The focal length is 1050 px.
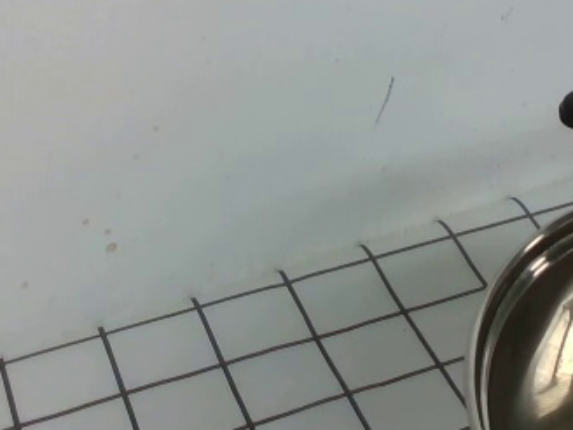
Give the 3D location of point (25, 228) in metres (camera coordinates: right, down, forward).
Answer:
(-0.125, 0.007, 0.518)

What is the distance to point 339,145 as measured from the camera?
0.569 meters

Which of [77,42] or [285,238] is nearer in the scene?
[77,42]

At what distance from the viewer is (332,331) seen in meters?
0.562

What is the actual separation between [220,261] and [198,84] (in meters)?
0.115

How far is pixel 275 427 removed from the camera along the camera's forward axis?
50.8cm

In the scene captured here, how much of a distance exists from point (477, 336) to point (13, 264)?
0.264 meters

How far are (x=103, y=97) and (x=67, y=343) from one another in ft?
0.467

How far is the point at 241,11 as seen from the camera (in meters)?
0.492

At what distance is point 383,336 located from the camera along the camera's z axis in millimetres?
558

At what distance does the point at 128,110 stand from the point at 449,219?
227mm

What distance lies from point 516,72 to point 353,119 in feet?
0.326

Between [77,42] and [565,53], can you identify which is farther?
[565,53]

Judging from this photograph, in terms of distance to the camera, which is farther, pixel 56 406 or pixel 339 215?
pixel 339 215

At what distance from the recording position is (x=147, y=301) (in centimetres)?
57.7

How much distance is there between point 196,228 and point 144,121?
0.077 m

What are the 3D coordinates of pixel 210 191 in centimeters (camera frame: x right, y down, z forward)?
(-3.9, -1.2, 55.2)

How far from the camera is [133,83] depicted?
0.493 m

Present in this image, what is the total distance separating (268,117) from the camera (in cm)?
53.8

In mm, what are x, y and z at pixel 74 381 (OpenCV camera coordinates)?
(-107, 84, 537)

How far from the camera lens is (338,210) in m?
0.600
